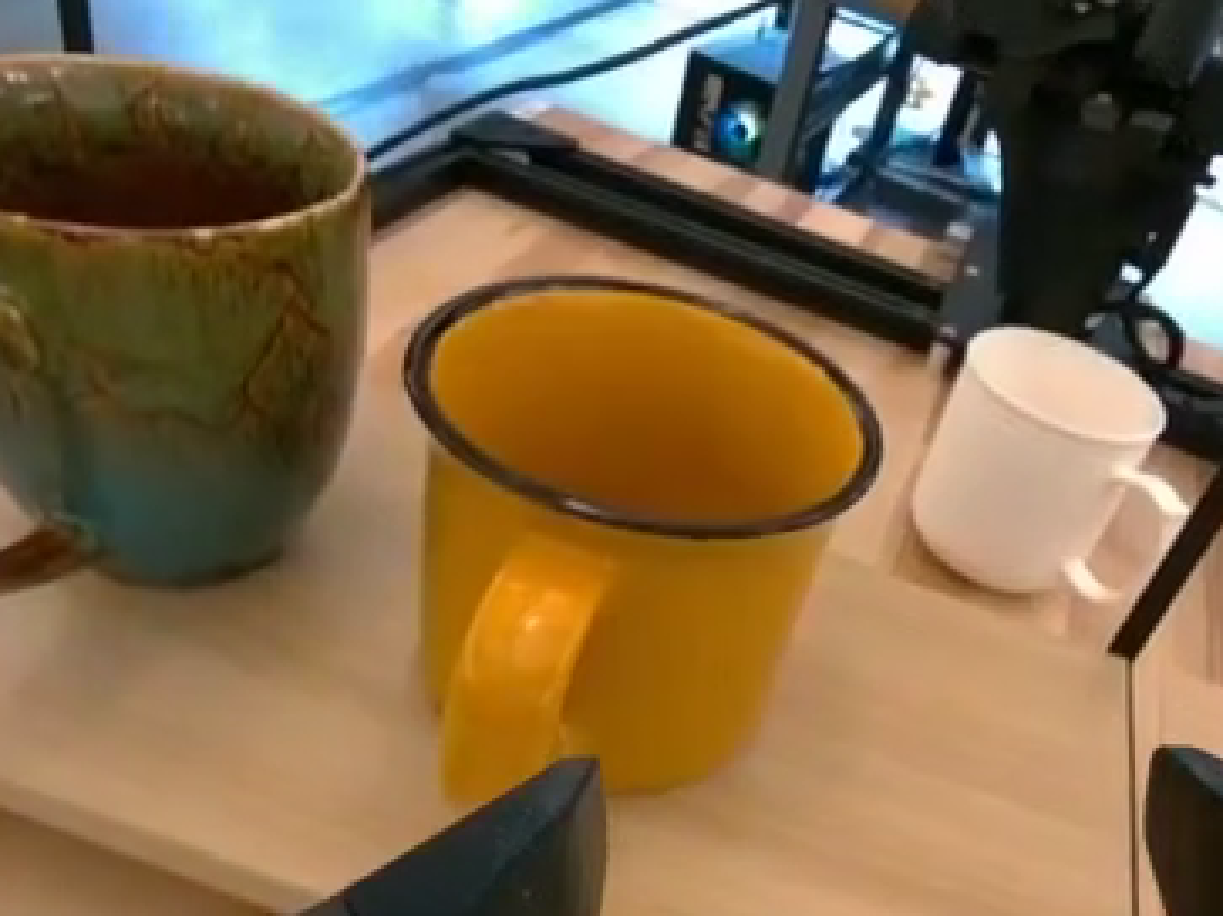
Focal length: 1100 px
Prompt: Next: overall length of the wide yellow-orange ceramic mug at [651, 466]. I need it in centimeters. Number only.
Response: 13.5

Prompt: Please tell me the depth of the wide yellow-orange ceramic mug at [651, 466] as seen from the camera. I need it in centimeters. Number only.
Response: 31.5

Prompt: Can you estimate how wide the wide yellow-orange ceramic mug at [651, 466] actually is (centimeters)? Number only.
Response: 9.4

